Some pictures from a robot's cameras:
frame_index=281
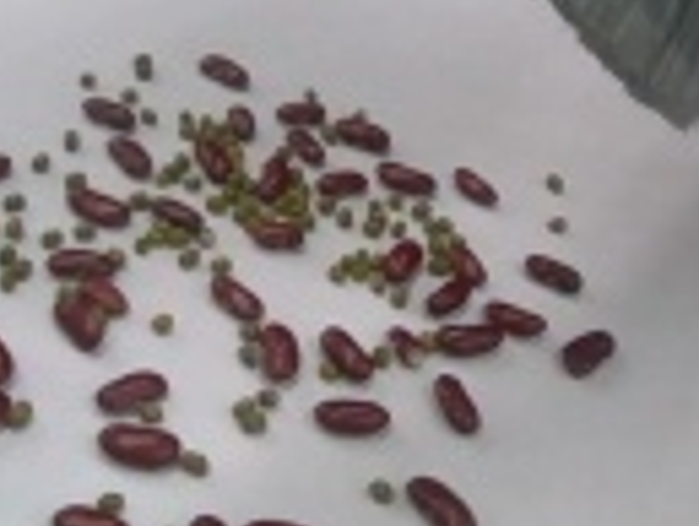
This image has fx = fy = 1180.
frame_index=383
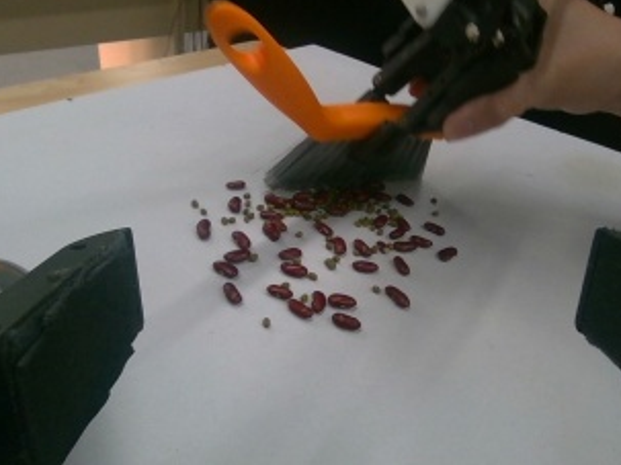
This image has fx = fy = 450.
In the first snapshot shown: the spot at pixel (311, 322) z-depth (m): 0.287
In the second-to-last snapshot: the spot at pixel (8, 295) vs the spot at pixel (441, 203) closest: spot at pixel (8, 295)
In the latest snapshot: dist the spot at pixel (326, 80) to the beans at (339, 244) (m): 0.333
